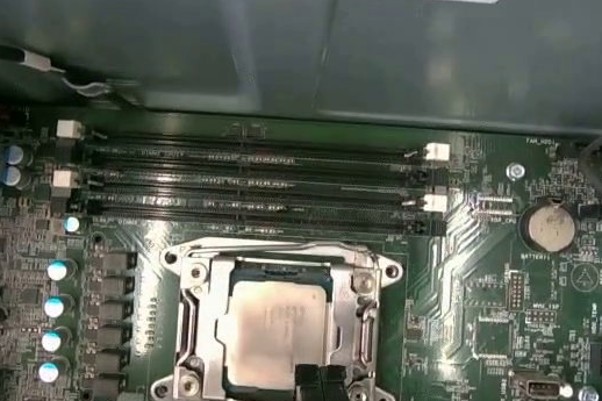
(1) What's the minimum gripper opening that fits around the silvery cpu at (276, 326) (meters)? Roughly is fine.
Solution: The span of the silvery cpu at (276, 326) from edge to edge is 0.04 meters.
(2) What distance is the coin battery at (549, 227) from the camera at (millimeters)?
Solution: Looking through the camera, the coin battery at (549, 227) is about 193 millimeters away.
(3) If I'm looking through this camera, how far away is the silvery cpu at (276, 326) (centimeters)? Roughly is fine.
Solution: The distance between the lens and the silvery cpu at (276, 326) is 19 centimeters.
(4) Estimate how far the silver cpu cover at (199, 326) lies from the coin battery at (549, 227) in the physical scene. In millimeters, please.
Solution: A string stretched from the coin battery at (549, 227) to the silver cpu cover at (199, 326) would measure 152 millimeters.
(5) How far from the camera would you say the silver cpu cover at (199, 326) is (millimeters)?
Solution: The depth of the silver cpu cover at (199, 326) is 189 millimeters.
